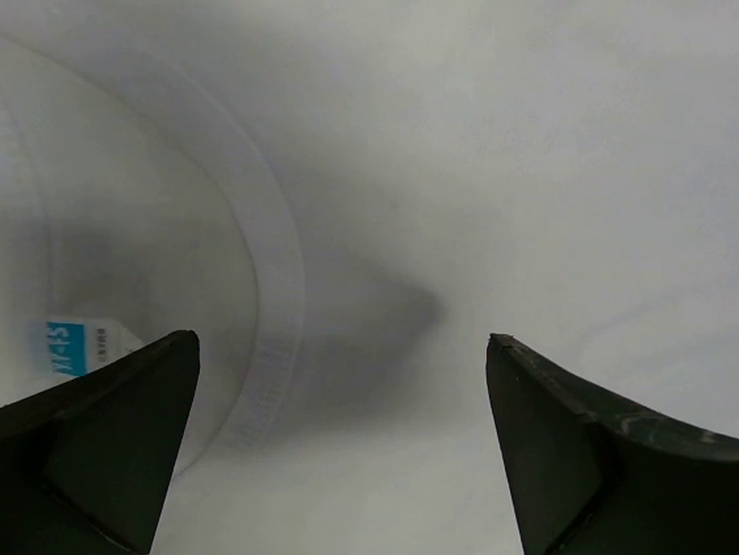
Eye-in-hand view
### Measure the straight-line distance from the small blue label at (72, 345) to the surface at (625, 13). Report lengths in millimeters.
188 millimeters

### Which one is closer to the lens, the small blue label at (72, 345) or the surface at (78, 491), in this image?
The surface at (78, 491)

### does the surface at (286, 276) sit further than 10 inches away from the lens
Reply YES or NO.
NO

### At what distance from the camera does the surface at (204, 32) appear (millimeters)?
126 millimeters

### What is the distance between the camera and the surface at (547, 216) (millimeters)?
171 millimeters

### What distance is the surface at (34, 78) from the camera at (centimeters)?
12.2 centimeters

